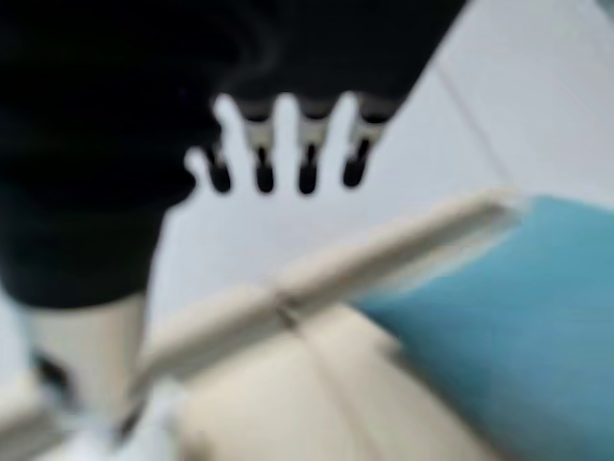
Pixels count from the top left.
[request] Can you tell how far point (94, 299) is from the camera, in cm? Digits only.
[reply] 9.3
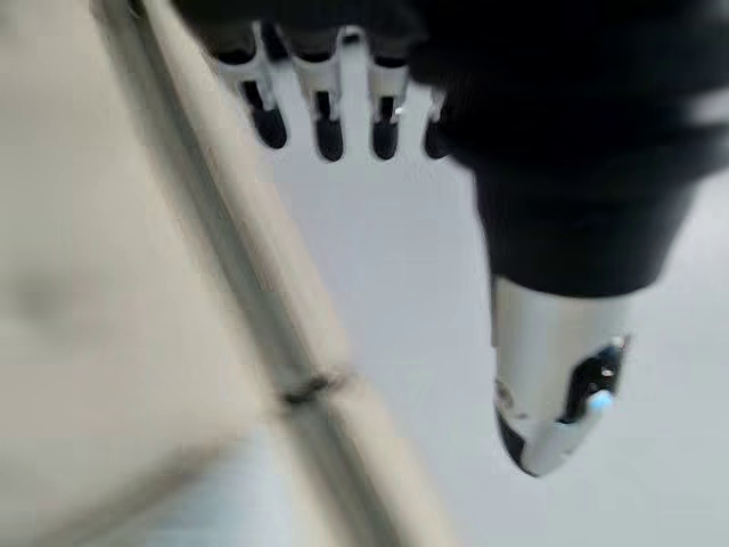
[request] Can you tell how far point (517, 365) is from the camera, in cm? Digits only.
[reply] 9.4
